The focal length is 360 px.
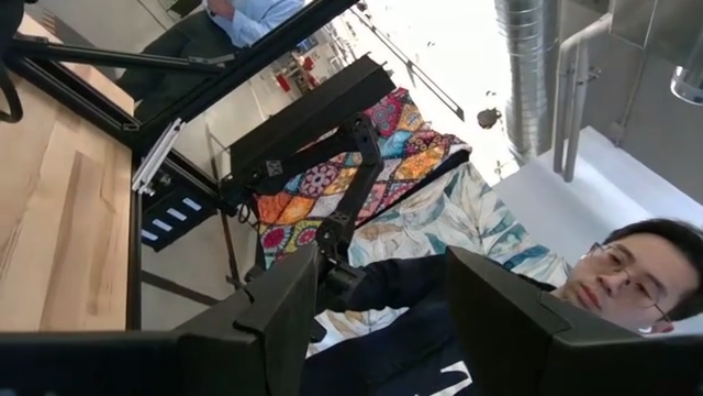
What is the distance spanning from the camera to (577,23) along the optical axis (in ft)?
8.253

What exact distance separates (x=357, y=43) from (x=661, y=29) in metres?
3.891

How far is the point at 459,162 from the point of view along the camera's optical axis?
2.349 m

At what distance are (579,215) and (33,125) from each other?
3299 millimetres

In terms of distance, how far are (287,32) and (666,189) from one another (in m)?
3.228

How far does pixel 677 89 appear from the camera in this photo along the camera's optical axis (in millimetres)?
1632

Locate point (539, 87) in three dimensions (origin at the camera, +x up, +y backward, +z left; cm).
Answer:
(96.8, -300.7, -158.4)

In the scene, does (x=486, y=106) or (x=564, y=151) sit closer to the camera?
(x=564, y=151)

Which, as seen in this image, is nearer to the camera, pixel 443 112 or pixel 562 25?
pixel 562 25

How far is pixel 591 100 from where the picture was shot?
292.9 centimetres

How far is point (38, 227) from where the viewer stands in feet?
1.351

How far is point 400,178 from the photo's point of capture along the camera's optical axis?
248.1 centimetres

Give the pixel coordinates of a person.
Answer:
(615, 287)

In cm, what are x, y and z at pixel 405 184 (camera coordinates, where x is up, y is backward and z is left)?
(11.6, -243.1, -35.5)

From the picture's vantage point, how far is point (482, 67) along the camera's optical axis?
12.567 ft

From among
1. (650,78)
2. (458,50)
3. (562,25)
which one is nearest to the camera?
(650,78)

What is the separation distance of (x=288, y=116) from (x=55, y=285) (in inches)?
113.66

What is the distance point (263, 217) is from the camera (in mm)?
2801
